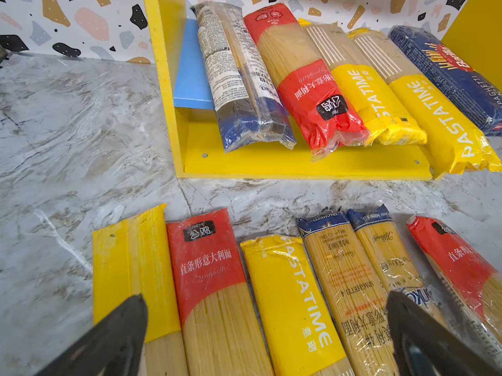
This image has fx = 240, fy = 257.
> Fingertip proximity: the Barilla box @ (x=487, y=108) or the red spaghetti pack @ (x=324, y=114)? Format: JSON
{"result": "red spaghetti pack"}
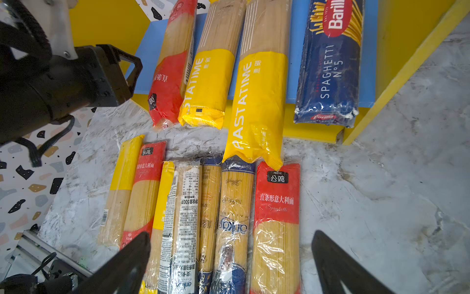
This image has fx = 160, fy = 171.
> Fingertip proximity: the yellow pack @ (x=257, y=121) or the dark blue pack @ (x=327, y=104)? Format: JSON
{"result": "yellow pack"}
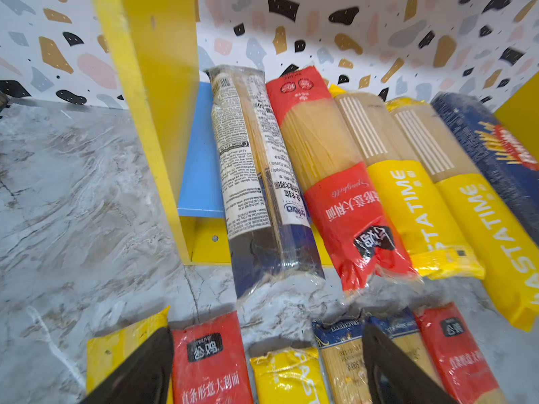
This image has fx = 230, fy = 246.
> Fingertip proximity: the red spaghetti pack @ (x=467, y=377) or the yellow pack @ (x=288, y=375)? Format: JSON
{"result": "yellow pack"}
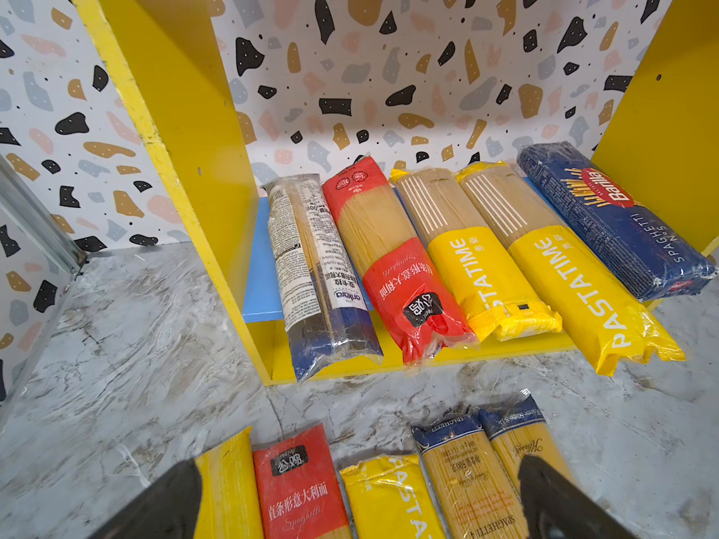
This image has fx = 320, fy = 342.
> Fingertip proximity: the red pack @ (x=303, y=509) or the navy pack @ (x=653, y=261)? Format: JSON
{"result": "red pack"}
